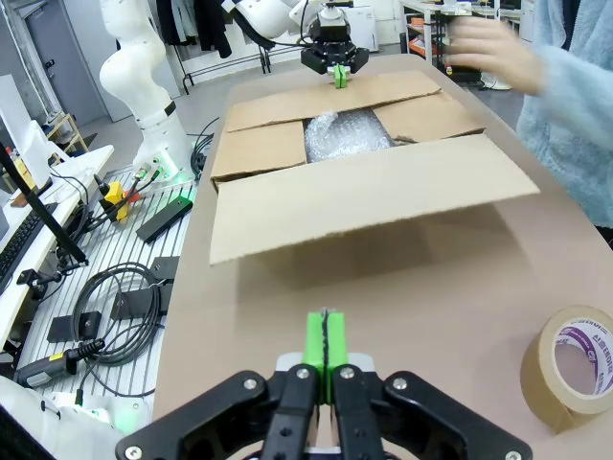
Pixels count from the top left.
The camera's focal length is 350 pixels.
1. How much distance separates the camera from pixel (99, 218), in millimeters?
The depth is 806 mm.
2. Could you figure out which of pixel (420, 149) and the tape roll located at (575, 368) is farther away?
The more distant is pixel (420, 149).
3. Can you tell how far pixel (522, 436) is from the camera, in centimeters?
I'd say 23.1 cm.
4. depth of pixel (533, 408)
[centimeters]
It's roughly 24.0 cm from the lens.
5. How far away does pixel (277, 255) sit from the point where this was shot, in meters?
I'd say 0.443 m.
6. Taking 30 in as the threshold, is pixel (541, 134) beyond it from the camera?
nope
